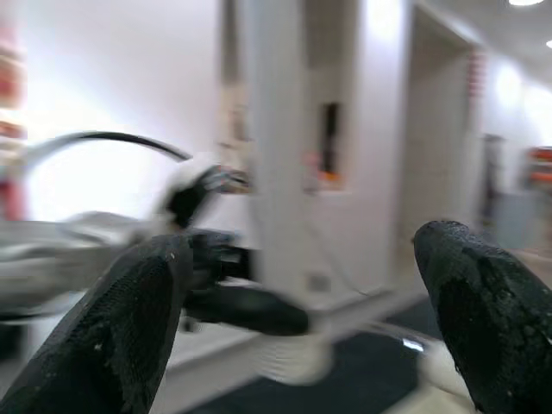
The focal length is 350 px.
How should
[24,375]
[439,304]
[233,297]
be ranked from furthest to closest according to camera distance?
1. [233,297]
2. [439,304]
3. [24,375]

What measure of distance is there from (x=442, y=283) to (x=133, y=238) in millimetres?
212

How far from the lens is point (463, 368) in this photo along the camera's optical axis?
0.072 m

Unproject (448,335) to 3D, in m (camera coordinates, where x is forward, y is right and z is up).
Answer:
(0.078, 0.038, -0.030)

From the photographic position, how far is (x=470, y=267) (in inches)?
2.80

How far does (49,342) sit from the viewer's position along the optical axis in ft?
0.201

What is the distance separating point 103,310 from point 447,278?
0.071 m

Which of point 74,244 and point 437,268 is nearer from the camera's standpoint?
point 437,268

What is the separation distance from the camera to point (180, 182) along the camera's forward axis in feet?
0.789

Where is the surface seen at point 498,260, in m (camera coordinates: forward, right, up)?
(0.069, 0.044, -0.012)

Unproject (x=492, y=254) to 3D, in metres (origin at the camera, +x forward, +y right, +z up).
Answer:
(0.071, 0.044, -0.011)

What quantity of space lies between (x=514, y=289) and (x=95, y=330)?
7.6 cm

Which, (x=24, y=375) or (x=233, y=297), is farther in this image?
(x=233, y=297)

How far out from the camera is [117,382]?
6.1 cm

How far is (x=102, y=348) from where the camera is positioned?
61 mm

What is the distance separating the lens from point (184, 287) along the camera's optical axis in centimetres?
8.9

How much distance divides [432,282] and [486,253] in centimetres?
1.5

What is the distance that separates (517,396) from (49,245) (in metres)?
0.258

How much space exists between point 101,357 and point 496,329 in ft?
0.231

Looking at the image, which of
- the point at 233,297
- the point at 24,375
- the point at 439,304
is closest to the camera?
the point at 24,375

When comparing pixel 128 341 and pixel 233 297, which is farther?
pixel 233 297

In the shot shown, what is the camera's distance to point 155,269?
0.243 feet

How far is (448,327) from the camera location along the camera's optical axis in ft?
0.251
